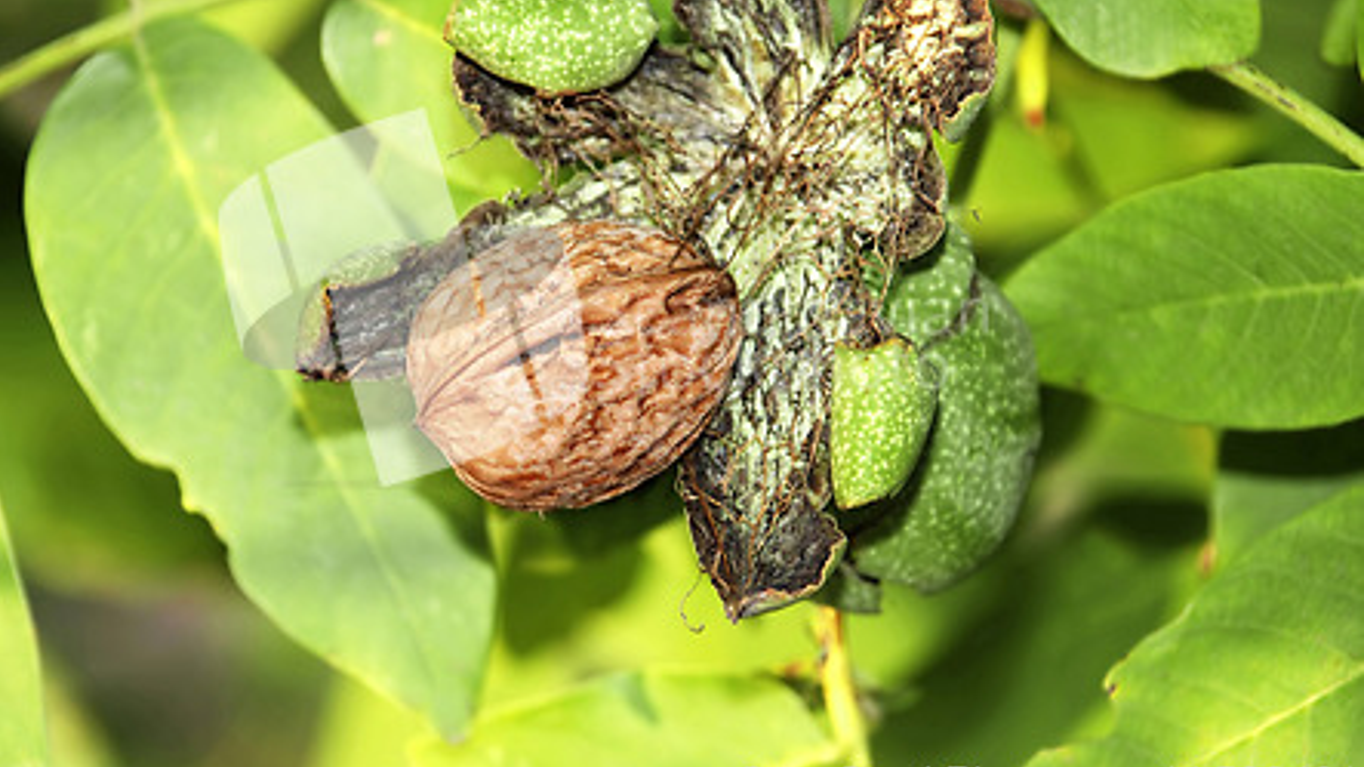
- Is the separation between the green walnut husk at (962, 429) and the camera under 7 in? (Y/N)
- N
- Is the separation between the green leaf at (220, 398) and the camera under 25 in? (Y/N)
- Y
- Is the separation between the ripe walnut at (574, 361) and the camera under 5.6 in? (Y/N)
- N
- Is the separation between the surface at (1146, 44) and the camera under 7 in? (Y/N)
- N
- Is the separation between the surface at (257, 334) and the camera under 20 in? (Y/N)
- Y
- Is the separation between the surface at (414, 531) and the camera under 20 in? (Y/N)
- Y
